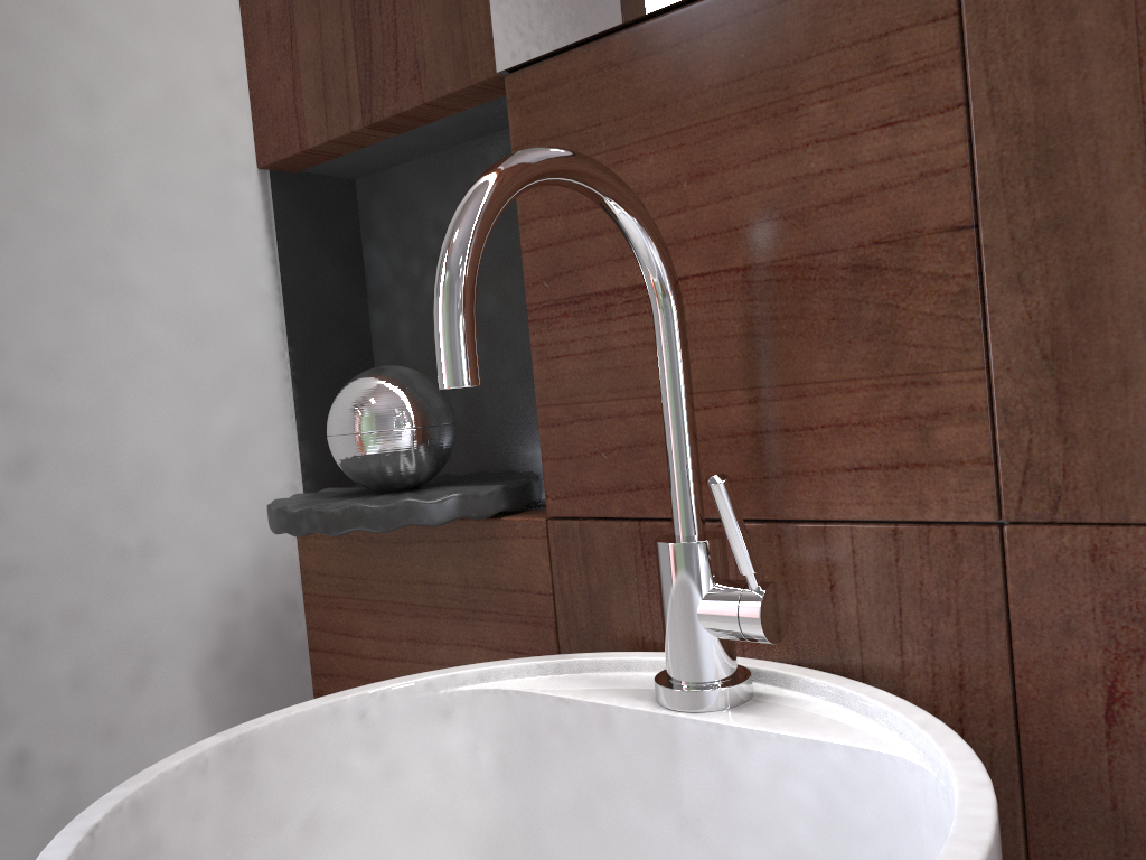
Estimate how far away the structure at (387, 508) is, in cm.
81.8
